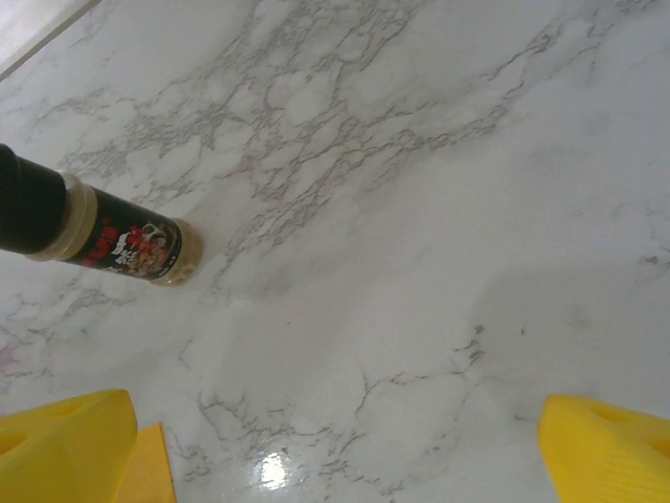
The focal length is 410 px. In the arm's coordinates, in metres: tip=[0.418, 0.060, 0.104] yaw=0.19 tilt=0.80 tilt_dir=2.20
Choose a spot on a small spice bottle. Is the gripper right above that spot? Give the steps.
Small spice bottle: at (54, 217)
Going straight down, the gripper lands at: (424, 395)
Error right in the image: about -0.124 m
Error up in the image: about 0.067 m
Image right, in the arm's axes = (cos(yaw), sin(yaw)) = (cos(0.19), sin(0.19)) = (0.982, 0.189)
Image up, in the arm's axes = (-sin(yaw), cos(yaw)) = (-0.189, 0.982)
Move = error right * image right + error up * image up = -0.124 * (0.982, 0.189) + 0.067 * (-0.189, 0.982) = (-0.134, 0.042) m
New position = tip + move = (0.418, 0.060) + (-0.134, 0.042) = (0.284, 0.102) m
Length of the move = sqrt((-0.134)^2 + 0.042^2) = 0.140 m
Lined up (within 0.02 m)? 0.140 >= 0.02, so no
